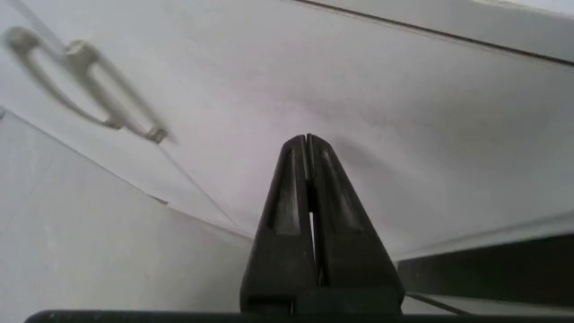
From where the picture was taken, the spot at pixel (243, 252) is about 90 centimetres away.
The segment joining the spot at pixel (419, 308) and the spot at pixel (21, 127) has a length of 145 centimetres.
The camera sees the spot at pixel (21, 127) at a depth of 104 centimetres.
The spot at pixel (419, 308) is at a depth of 84 centimetres.
